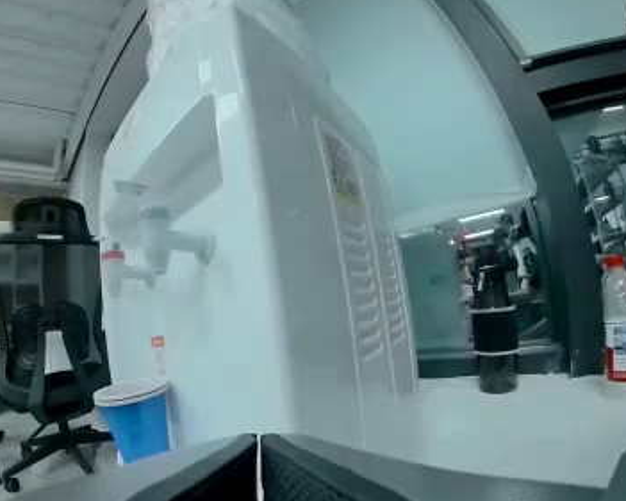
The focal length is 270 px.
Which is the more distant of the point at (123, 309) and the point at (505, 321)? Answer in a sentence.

The point at (505, 321), it's more distant.

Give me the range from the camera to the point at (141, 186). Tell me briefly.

Around 6.8 inches.

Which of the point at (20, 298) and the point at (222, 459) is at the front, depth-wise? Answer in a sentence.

It's the point at (222, 459).

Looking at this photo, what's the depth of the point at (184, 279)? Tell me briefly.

About 8.8 inches from the camera.

